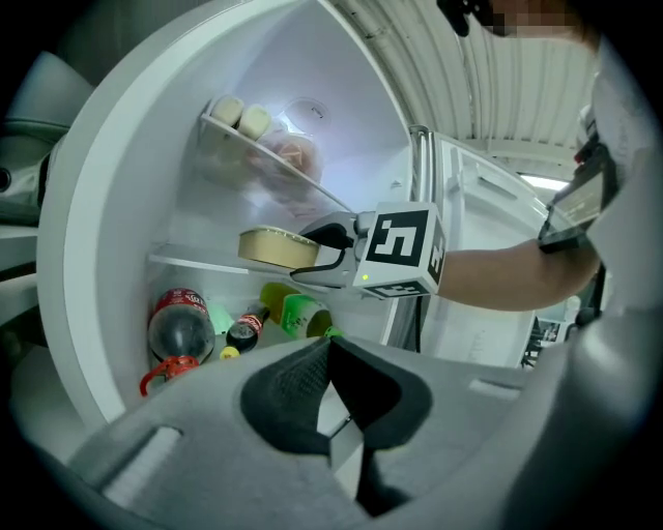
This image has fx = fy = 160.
**Give a pixel on any container, and its distance along the optical axis in inches.**
277,245, 8.0 inches

**Is the surface at 293,225 nearer to the camera than the surface at 424,292, or the other way round?**
the surface at 424,292

**Where in the image do you see the smaller dark bottle, and how far from the camera (in inches)?**
246,332, 10.2 inches

